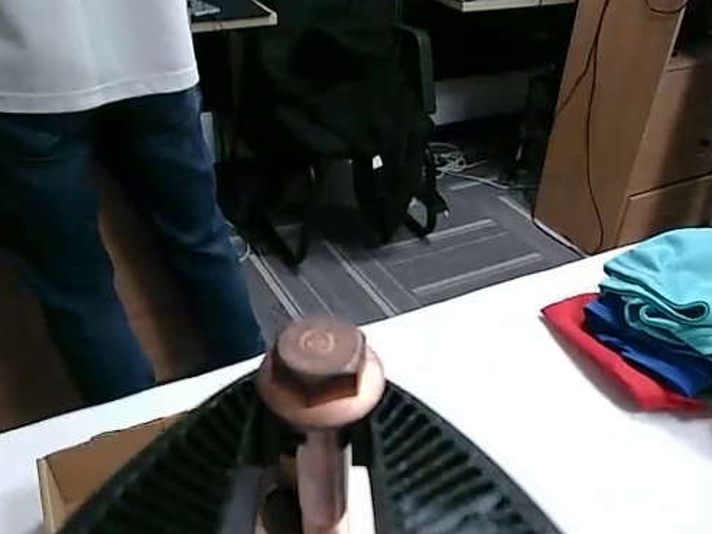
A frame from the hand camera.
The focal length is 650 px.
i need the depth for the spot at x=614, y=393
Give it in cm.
About 54.9 centimetres.
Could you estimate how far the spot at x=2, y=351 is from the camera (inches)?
About 54.8 inches.
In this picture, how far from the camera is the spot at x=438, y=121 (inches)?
About 104.8 inches.
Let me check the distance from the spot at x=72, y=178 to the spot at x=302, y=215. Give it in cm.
About 107.8 centimetres.
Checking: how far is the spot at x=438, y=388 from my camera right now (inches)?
About 21.6 inches.
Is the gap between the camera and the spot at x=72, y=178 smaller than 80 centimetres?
No.
